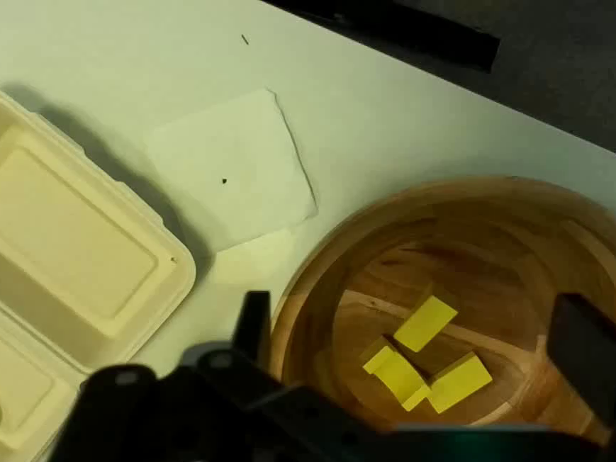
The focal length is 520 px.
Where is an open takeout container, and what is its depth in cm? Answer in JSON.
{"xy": [60, 227], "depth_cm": 48.3}
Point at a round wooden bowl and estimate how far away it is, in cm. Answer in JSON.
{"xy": [495, 190], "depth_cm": 36.0}
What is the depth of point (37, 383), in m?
0.51
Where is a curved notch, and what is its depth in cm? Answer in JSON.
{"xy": [397, 376], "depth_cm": 47.0}
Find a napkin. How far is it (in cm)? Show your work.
Pixel: (237, 166)
Opposite edges: (206, 109), (254, 238)
Span in pixels = √((254 - 206)² + (238 - 109)²) = 138 px
Real span ≈ 12.2 cm
Depth = focal length × real span / span in pixels = 520 × 12.2 / 138 = 46.0 cm
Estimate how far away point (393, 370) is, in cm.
47.0
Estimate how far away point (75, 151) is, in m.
0.44
